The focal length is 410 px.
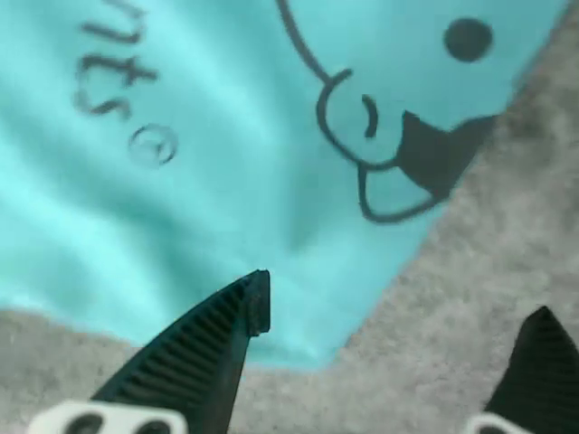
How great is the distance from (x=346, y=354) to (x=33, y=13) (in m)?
0.170

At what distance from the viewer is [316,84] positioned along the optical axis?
11.9 centimetres

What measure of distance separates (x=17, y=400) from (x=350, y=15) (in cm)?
24.6

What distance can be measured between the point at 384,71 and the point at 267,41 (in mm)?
34

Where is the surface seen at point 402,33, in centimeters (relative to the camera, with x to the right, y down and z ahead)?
(2.8, -5.0, 11.0)

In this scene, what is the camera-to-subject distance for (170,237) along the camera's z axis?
0.152 m

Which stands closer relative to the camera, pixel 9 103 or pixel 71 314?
pixel 9 103

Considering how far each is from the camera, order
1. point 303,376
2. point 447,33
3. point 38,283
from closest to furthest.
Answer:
point 447,33 < point 38,283 < point 303,376

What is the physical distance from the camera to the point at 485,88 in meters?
0.118

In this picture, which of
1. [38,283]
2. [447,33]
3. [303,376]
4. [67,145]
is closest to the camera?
[447,33]

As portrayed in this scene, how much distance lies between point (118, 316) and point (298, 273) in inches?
3.22

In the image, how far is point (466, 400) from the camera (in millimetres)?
205

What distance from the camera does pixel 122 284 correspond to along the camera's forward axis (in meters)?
0.165

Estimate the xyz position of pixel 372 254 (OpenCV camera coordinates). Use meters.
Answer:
(0.028, 0.014, 0.154)

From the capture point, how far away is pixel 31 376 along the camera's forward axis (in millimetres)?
202

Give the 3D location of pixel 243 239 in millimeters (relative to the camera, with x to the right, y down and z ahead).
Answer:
(-20, 8, 151)

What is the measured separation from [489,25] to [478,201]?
0.056 m

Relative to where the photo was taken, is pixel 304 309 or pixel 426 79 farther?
pixel 304 309

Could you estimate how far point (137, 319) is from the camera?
176 millimetres

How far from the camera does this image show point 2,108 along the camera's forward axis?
12.5 cm

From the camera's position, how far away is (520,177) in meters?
0.135

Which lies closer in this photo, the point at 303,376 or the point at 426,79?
the point at 426,79

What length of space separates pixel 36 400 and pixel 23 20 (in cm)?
19.2
